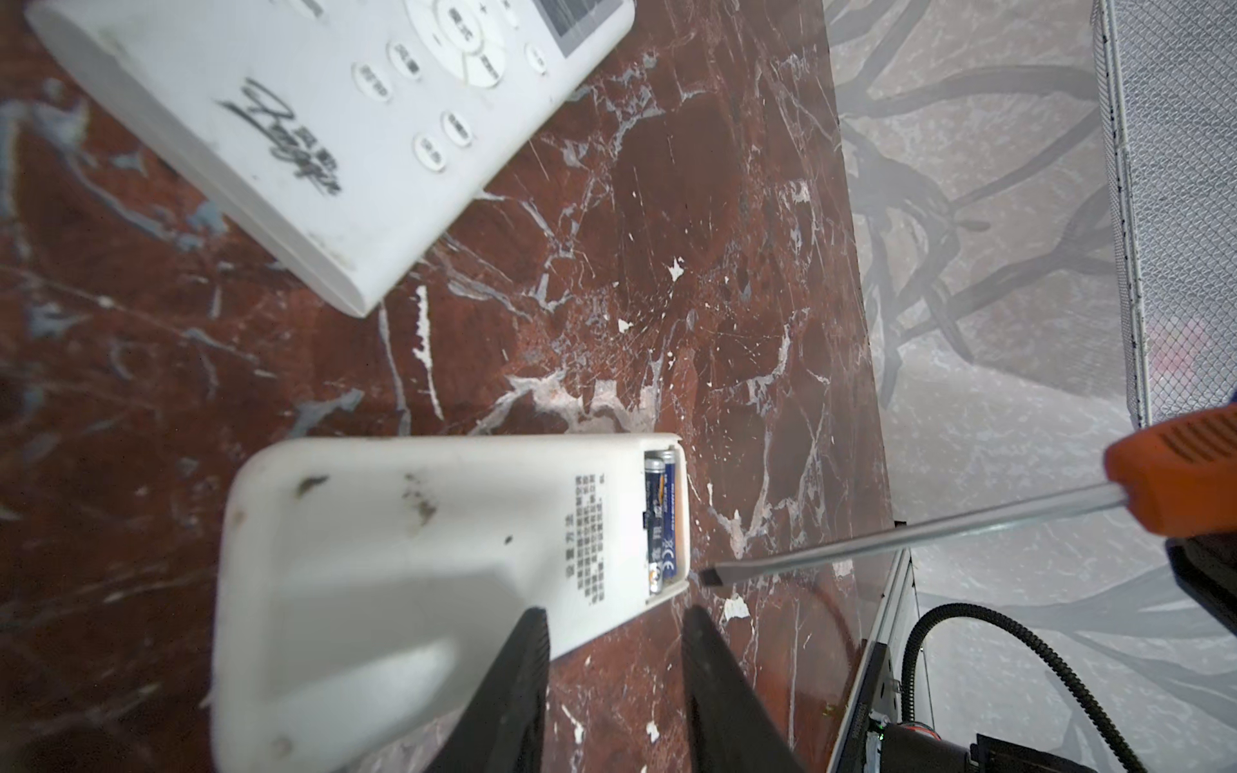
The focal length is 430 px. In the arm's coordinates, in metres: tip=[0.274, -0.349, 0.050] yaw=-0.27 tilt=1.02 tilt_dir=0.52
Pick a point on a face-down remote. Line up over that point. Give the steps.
Face-down remote: pixel (415, 555)
Where the gripper would land: (555, 617)
Offset right in the image ≈ -0.036 m
Offset up in the image ≈ 0.018 m
Image right, in the arm's axes = (cos(yaw), sin(yaw)) = (cos(-0.27), sin(-0.27)) = (0.964, -0.267)
Image up, in the arm's axes = (-sin(yaw), cos(yaw)) = (0.267, 0.964)
Move = offset right * image right + offset up * image up = -0.036 * (0.964, -0.267) + 0.018 * (0.267, 0.964) = (-0.030, 0.027) m
Goal = tip + move = (0.274, -0.349) + (-0.030, 0.027) = (0.244, -0.322) m
Distance to move = sqrt((-0.030)^2 + 0.027^2) = 0.040 m
Lined up already (within 0.02 m)? 0.040 >= 0.02, so no
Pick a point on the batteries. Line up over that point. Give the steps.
Batteries: pixel (663, 515)
Where the gripper would land: (555, 617)
Offset right in the image ≈ 0.043 m
Offset up in the image ≈ 0.019 m
Image right, in the arm's axes = (cos(yaw), sin(yaw)) = (cos(-0.27), sin(-0.27)) = (0.964, -0.267)
Image up, in the arm's axes = (-sin(yaw), cos(yaw)) = (0.267, 0.964)
Move = offset right * image right + offset up * image up = 0.043 * (0.964, -0.267) + 0.019 * (0.267, 0.964) = (0.047, 0.007) m
Goal = tip + move = (0.274, -0.349) + (0.047, 0.007) = (0.321, -0.342) m
Distance to move = sqrt(0.047^2 + 0.007^2) = 0.048 m
Lined up already (within 0.02 m)? 0.048 >= 0.02, so no
